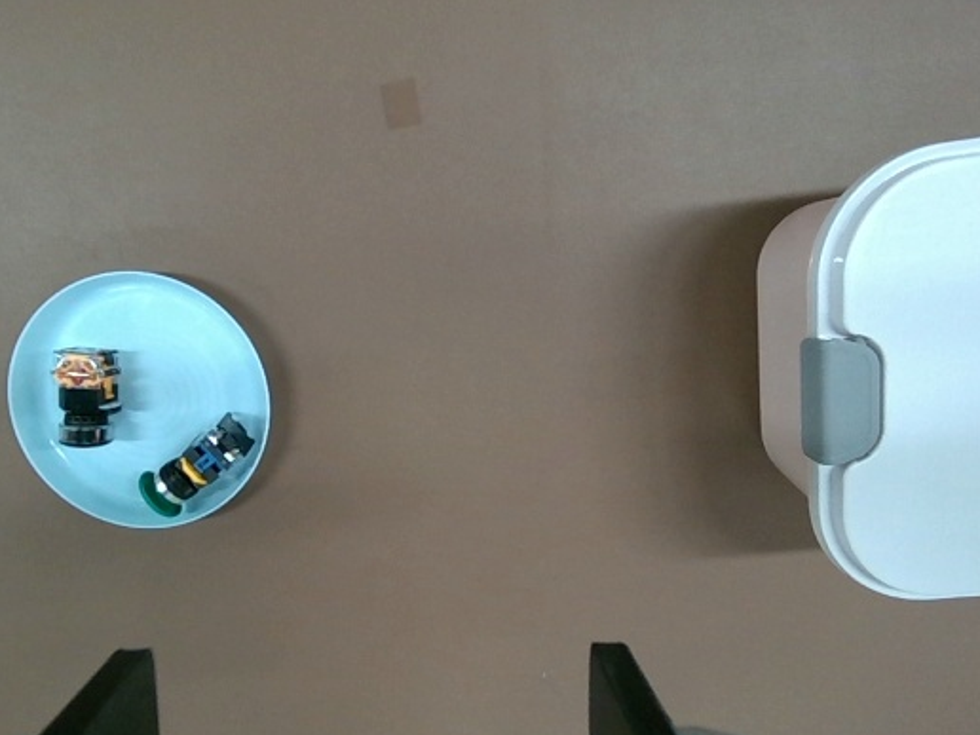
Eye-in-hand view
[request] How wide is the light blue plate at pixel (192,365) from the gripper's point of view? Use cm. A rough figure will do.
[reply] My estimate is 18 cm.
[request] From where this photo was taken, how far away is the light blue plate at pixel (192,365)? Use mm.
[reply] Estimated at 523 mm.
